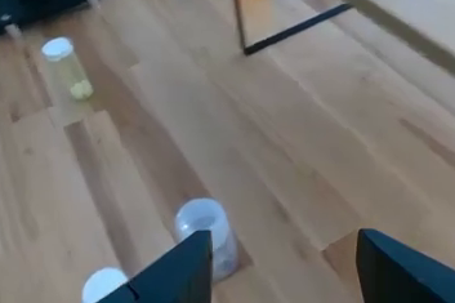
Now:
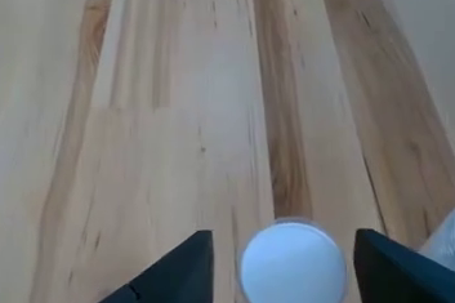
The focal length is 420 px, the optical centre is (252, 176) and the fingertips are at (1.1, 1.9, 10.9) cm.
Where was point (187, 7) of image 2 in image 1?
[29, 167]
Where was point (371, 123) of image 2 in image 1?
[159, 191]
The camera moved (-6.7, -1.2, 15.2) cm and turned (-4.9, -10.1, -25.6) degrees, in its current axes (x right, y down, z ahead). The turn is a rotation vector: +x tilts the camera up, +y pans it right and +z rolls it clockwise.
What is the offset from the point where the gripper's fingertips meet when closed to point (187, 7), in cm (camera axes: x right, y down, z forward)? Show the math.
In image 1: (29, 167)
Lens distortion: small
Without the rotation = (29, 167) rotated by (4.9, 10.1, 25.6) degrees = (143, 59)
Shift in y = 59 − 7 = 52 px
Pixels from centre = 59 − 176 = -117 px
Depth = (focal length × move down − pixels from centre × move ahead) ÷ shift = (420 × (-1.2) − (-117) × 15.2) ÷ 52 = (-504 − (-1778.4)) ÷ 52 = 1274.4 ÷ 52 = 24.5 cm
Right of the camera = (x − centre x) × depth ÷ focal length = (187 − 252) × 24.5 ÷ 420 = -3.8 cm
Down from the camera = (y − centre y) × depth ÷ focal length = (7 − 176) × 24.5 ÷ 420 = -9.9 cm
Offset = (right, down, depth) − fingertips = (-3.8, -9.9, 24.5) − (1.1, 1.9, 10.9) = (-4.9, -11.8, 13.6) cm
Between the fingers? no
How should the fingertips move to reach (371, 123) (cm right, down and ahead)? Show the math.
In image 1: (159, 191)
Lens distortion: small
Without the rotation = (159, 191) rotated by (4.9, 10.1, 25.6) degrees = (242, 131)
Shift in x = 242 − 371 = -129 px
Pixels from centre = 242 − 252 = -10 px
Depth = (focal length × move right − pixels from centre × move ahead) ÷ shift = (420 × (-6.7) − (-10) × 15.2) ÷ (-129) = (-2814 − (-152)) ÷ (-129) = -2662 ÷ (-129) = 20.6 cm
Right of the camera = (x − centre x) × depth ÷ focal length = (371 − 252) × 20.6 ÷ 420 = 5.8 cm
Down from the camera = (y − centre y) × depth ÷ focal length = (123 − 176) × 20.6 ÷ 420 = -2.6 cm
Offset = (right, down, depth) − fingertips = (5.8, -2.6, 20.6) − (1.1, 1.9, 10.9) = (4.7, -4.5, 9.7) cm
Between the fingers? no
